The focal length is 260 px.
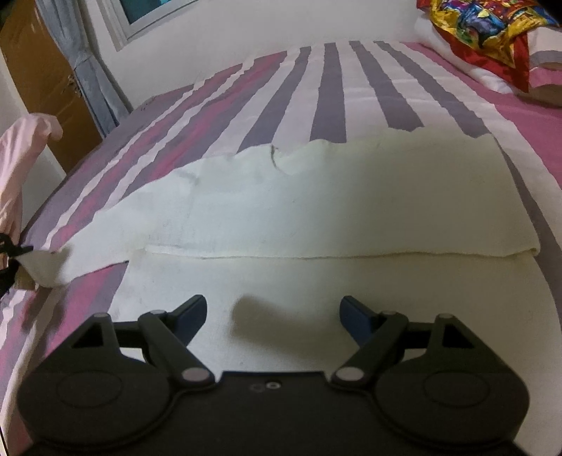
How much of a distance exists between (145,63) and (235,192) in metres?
1.28

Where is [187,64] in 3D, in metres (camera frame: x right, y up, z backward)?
(-0.423, 0.841, -1.010)

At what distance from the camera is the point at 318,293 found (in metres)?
0.17

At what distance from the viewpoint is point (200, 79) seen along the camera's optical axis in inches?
42.15

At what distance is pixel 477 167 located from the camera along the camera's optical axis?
0.642ft

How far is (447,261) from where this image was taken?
154mm

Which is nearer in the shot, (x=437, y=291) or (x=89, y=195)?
(x=437, y=291)

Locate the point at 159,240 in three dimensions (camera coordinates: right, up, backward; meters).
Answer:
(-0.121, -0.003, -0.257)

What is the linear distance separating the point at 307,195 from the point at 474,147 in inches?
7.97

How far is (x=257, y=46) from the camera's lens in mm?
928

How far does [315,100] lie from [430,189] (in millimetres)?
299

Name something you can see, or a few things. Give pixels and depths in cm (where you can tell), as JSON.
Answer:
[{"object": "brown door", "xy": [39, 63]}, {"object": "curtain", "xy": [81, 60]}, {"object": "cream knit sweater", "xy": [316, 210], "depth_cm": 22.3}]

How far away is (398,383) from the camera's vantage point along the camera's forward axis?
49 mm

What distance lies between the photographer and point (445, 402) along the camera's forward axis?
0.128ft

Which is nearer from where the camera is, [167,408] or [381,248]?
[167,408]

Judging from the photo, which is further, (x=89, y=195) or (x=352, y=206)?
(x=89, y=195)

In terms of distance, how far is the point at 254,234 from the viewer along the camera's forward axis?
0.23 m

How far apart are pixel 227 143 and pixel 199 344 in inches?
12.07
